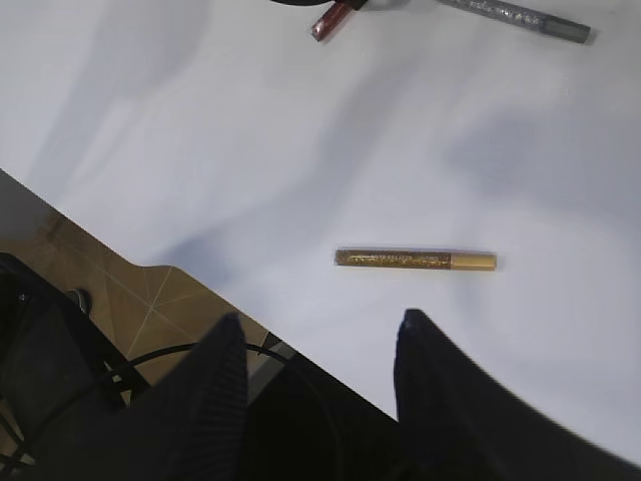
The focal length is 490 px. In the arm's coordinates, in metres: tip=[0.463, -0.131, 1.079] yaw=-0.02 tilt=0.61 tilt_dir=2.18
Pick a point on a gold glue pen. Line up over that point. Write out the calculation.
Gold glue pen: pixel (416, 259)
Going straight down, the gripper lands at: (448, 270)
Offset right in the picture ≈ -0.024 m
Offset up in the picture ≈ 0.009 m
Picture right, in the arm's axes = (cos(yaw), sin(yaw)) = (cos(-0.02), sin(-0.02)) = (1.000, -0.020)
Picture up, in the arm's axes = (-sin(yaw), cos(yaw)) = (0.020, 1.000)
Move = offset right × picture right + offset up × picture up = -0.024 × (1.000, -0.020) + 0.009 × (0.020, 1.000) = (-0.024, 0.009) m
New position = tip + move = (0.463, -0.131) + (-0.024, 0.009) = (0.439, -0.122) m
Length of the move = √((-0.024)² + 0.009²) = 0.026 m
Lined up already (within 0.02 m)? 0.026 ≥ 0.02, so no
